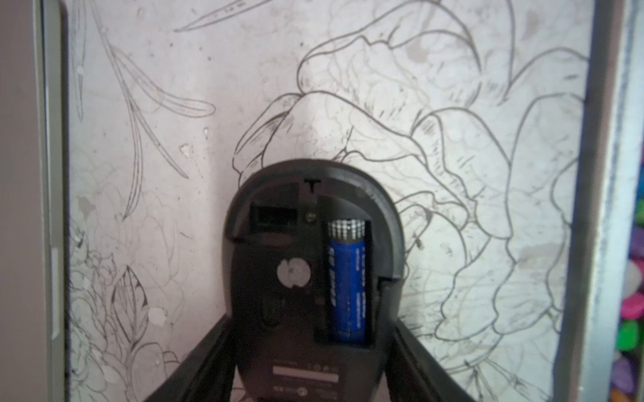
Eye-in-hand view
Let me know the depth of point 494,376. Around 9.0 centimeters.
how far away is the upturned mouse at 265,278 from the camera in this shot I'd estimate 6.9 centimeters.
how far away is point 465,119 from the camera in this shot Roughly 8.1 centimeters.
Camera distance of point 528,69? Its depth is about 7.5 centimeters.
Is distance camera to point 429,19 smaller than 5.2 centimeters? no
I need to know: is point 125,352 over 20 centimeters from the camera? no
